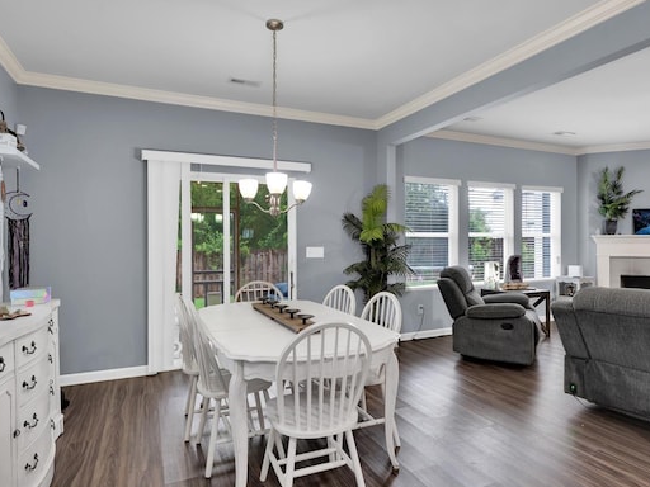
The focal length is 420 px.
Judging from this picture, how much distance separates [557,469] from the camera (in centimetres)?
248

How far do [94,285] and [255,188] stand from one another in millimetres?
2196

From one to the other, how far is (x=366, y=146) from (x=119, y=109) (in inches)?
114

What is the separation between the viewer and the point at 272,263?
194 inches

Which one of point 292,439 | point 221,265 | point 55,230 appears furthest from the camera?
point 221,265

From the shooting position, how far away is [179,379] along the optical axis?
4.10 m

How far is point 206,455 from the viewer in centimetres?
266

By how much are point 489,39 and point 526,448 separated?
2.92 meters

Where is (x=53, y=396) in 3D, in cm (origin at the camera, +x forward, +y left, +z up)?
(283, 183, -103)

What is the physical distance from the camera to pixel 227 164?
459 centimetres

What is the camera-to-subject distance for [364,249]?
5404 mm

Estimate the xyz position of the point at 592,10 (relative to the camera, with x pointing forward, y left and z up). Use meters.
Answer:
(2.78, -1.76, 1.54)

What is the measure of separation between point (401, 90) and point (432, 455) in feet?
11.0

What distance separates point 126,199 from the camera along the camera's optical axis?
421cm

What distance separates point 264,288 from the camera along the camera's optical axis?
15.1ft

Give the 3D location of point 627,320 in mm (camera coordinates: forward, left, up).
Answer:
(2904, -2067, -525)

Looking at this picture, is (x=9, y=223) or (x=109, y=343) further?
(x=109, y=343)

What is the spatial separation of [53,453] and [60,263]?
6.71 feet

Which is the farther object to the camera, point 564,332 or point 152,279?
point 152,279

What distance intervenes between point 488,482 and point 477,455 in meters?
0.29

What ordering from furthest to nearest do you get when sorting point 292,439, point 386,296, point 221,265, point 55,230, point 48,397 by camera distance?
point 221,265 > point 55,230 > point 386,296 > point 48,397 > point 292,439

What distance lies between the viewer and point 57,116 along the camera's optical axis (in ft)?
12.9

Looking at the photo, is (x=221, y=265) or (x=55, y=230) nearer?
(x=55, y=230)
